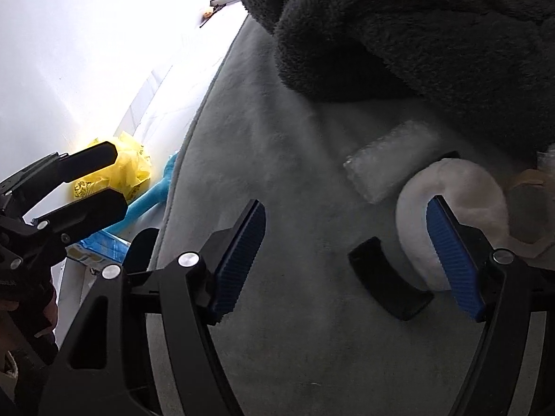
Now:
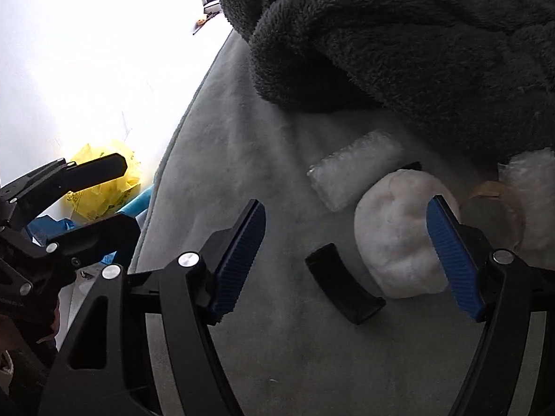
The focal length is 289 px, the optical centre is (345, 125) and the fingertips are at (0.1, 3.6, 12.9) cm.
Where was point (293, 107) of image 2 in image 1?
[320, 96]
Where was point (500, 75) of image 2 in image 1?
[536, 64]
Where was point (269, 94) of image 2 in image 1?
[296, 82]
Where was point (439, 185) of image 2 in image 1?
[484, 173]
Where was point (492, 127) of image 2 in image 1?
[530, 116]
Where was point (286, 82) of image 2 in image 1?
[314, 70]
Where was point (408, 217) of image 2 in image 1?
[460, 207]
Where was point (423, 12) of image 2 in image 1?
out of view
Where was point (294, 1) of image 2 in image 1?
out of view
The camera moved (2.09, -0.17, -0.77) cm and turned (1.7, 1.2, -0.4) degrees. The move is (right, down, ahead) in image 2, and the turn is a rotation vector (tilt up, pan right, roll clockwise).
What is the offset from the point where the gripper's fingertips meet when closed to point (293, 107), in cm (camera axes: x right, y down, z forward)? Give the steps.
Match in image 1: (320, 96)
Lens distortion: small
Corrected for the turn = (320, 96) rotated by (-1.7, -1.2, 0.4) degrees = (314, 104)
Disparity in x = 314 − 293 = 21 px
Pixels from centre = 314 − 345 = -31 px
Depth = (focal length × move right − pixels from centre × move ahead) / disparity = (289 × 2.09 − (-31) × (-0.77)) / 21 = (604.01 − 23.87) / 21 = 580.14 / 21 = 27.6 cm
Right of the camera = (x − centre x) × depth / focal length = (293 − 345) × 27.6 / 289 = -5.0 cm
Down from the camera = (y − centre y) × depth / focal length = (107 − 125) × 27.6 / 289 = -1.7 cm
From the fingertips = (right, down, depth) − fingertips = (-5.0, -1.7, 27.6) − (0.1, 3.6, 12.9) = (-5.1, -5.3, 14.7) cm
Would closing now pinch that exact spot? no
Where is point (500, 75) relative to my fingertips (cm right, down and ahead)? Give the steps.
Match in image 1: (536, 64)
Lens distortion: too large to triangulate
Estimated depth ≈ 17.3 cm
Right of the camera ≈ 10.5 cm
Down from the camera ≈ -3.3 cm
From the fingertips = (right, down, depth) − fingertips = (10.5, -3.3, 17.3) − (0.1, 3.6, 12.9) = (10.4, -6.9, 4.4) cm
Would closing now pinch that exact spot? no
